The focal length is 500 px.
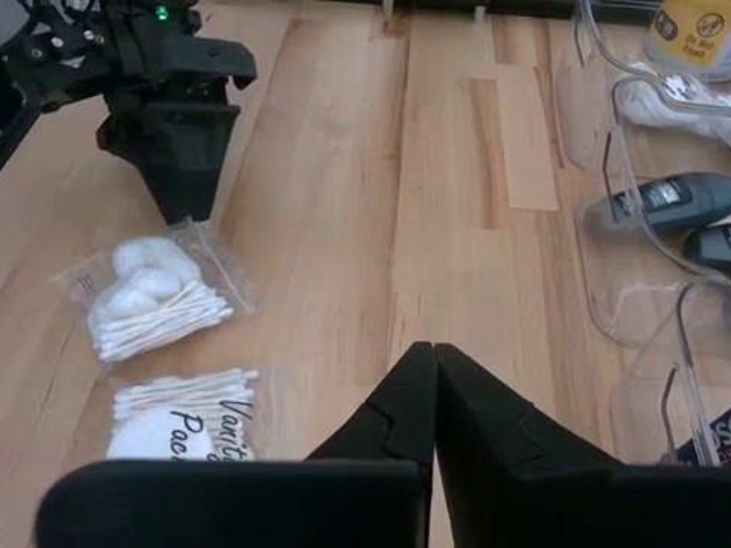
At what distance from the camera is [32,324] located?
0.344 m

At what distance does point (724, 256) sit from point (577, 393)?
160mm

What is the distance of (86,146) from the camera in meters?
0.441

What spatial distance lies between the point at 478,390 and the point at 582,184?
15.57 inches

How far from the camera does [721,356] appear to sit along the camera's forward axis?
1.078 ft

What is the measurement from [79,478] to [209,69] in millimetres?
289

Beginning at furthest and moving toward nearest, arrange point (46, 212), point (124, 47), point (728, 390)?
1. point (46, 212)
2. point (728, 390)
3. point (124, 47)

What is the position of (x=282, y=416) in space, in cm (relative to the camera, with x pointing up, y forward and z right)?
(-8.8, 30.7, -5.1)

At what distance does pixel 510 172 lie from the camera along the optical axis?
0.427 m

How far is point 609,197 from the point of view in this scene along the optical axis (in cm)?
31.2

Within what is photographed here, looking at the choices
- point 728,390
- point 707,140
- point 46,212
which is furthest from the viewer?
point 707,140

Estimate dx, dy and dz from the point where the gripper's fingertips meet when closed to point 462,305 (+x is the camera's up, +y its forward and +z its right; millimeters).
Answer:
(-3, 244, 53)

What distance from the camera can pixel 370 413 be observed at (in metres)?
0.072

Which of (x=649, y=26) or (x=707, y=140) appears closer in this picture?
(x=707, y=140)

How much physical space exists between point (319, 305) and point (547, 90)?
334 millimetres

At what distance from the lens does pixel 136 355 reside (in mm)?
331

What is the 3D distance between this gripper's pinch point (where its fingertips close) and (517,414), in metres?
0.039

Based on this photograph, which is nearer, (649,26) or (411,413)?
(411,413)

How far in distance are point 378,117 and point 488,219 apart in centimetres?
15.2

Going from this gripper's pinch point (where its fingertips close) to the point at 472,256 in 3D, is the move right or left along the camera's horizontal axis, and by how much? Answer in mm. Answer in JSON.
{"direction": "right", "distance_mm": 66}

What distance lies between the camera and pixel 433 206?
40.5 cm

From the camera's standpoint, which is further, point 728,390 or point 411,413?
point 728,390

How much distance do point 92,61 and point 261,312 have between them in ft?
0.590

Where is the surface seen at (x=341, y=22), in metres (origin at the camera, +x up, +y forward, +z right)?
(0.285, 0.561, -0.026)

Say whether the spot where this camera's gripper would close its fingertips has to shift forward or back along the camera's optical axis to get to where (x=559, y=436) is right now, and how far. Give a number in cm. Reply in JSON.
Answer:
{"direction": "back", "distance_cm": 4.4}

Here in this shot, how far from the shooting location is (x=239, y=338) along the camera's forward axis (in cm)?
33.7

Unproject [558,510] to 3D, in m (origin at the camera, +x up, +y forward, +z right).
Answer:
(-0.021, 0.043, 0.017)
